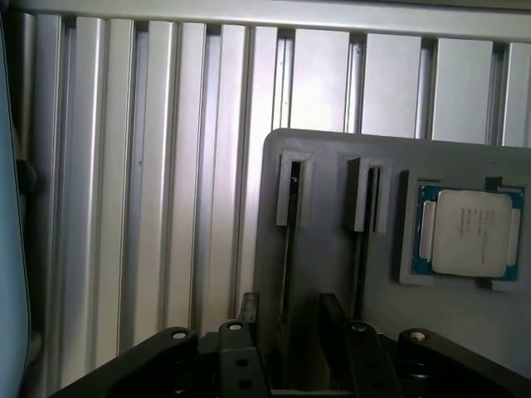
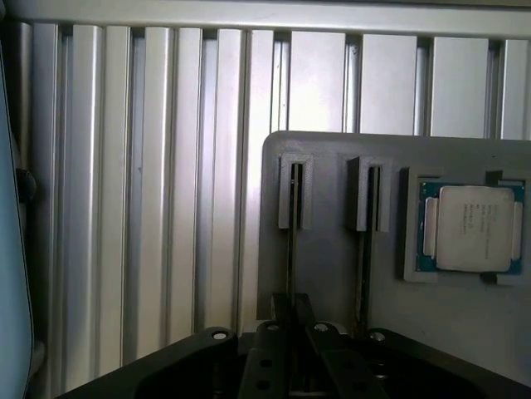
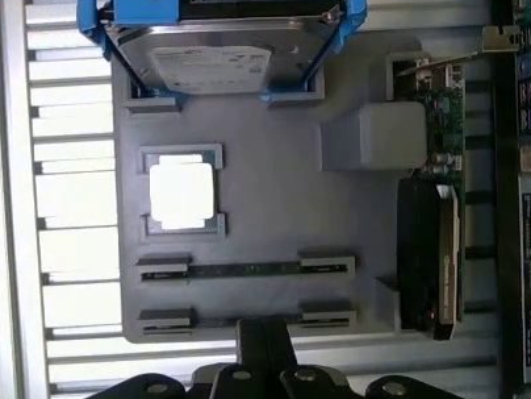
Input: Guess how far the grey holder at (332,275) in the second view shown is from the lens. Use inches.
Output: 6.8
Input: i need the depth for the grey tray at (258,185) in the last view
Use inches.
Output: 14.1
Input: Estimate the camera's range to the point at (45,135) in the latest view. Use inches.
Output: 14.0
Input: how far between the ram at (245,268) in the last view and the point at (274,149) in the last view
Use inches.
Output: 3.3
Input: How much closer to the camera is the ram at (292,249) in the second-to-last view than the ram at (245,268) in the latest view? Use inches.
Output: 7.8
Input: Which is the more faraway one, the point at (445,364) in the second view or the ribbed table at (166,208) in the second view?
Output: ribbed table at (166,208) in the second view
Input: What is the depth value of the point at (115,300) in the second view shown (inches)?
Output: 7.1
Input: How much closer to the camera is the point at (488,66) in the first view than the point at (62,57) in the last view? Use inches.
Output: 6.9
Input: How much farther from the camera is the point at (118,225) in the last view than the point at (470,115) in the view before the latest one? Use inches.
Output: 6.9
